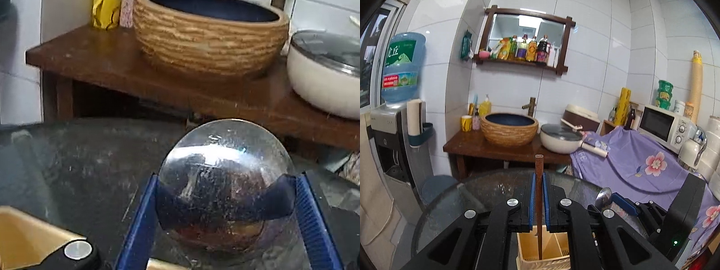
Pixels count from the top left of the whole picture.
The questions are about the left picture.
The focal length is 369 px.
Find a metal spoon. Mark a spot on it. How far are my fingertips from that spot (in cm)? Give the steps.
Where the fingertips would meet: pixel (229, 185), depth ≈ 12.9 cm
Metal spoon: pixel (221, 153), depth ≈ 11.6 cm
Forward = object depth - fingertip depth = 11.6 - 12.9 = -1.3 cm
Right of the fingertips ≈ -0.3 cm
Down from the fingertips ≈ -1.4 cm
Straight-line distance = √(forward² + right² + down²) = √((-1.3)² + (-0.3)² + (-1.4)²) = 1.9 cm
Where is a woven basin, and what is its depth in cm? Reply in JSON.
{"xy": [212, 33], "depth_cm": 73.1}
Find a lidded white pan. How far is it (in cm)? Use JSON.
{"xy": [347, 75], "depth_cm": 68.5}
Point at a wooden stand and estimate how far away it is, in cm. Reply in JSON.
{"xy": [119, 63], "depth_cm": 82.4}
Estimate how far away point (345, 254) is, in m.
0.076
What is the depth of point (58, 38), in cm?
90.6
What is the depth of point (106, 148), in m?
0.515
